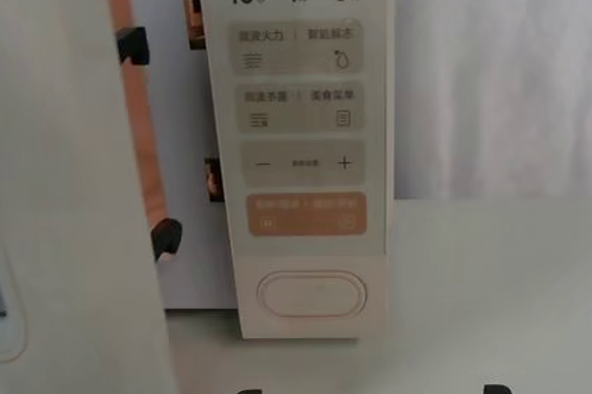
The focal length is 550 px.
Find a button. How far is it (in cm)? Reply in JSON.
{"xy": [312, 295], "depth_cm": 29.3}
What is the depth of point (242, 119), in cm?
25.5
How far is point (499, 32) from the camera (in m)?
0.537
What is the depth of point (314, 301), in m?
0.295
